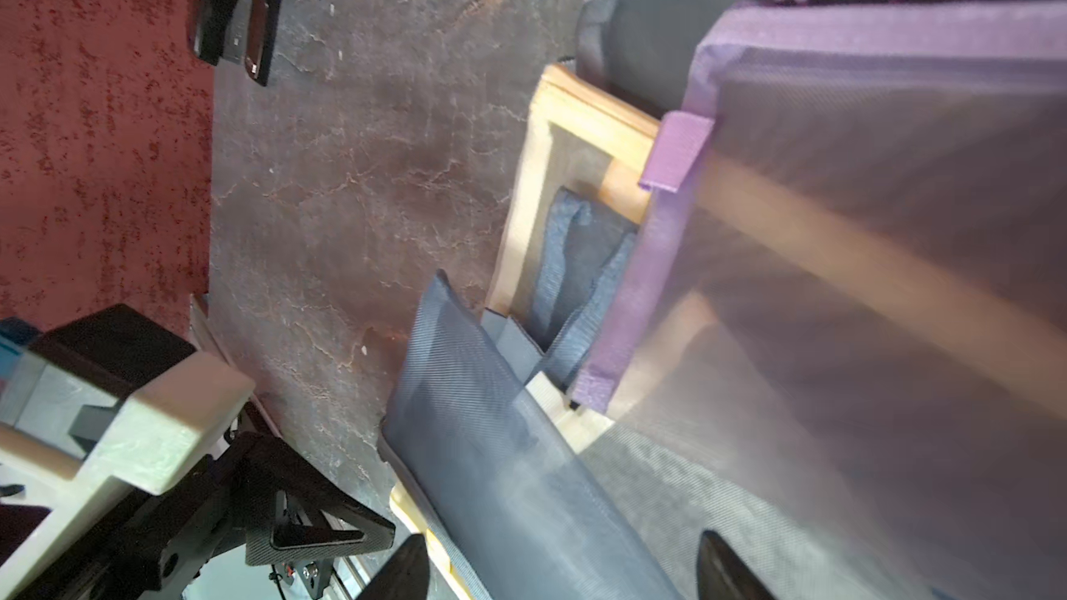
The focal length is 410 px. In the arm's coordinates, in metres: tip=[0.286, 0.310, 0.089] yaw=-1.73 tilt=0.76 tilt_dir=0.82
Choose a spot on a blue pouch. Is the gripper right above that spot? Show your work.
Blue pouch: at (516, 478)
Spot straight below the gripper: (649, 489)
Error right in the picture ≈ -0.055 m
Error up in the picture ≈ -0.010 m (measured in the arm's xy plane; from this camera angle, the point appears above the landing spot)
Picture right, in the arm's axes = (cos(yaw), sin(yaw)) = (cos(-1.73), sin(-1.73)) = (-0.159, -0.987)
Picture up, in the arm's axes = (-sin(yaw), cos(yaw)) = (0.987, -0.159)
Move = error right × picture right + error up × picture up = -0.055 × (-0.159, -0.987) + (-0.010) × (0.987, -0.159) = (-0.001, 0.056) m
Target = tip + move = (0.286, 0.310) + (-0.001, 0.056) = (0.285, 0.366) m
Distance to move = √((-0.001)² + 0.056²) = 0.056 m
Lined up (within 0.02 m)? 0.056 ≥ 0.02, so no
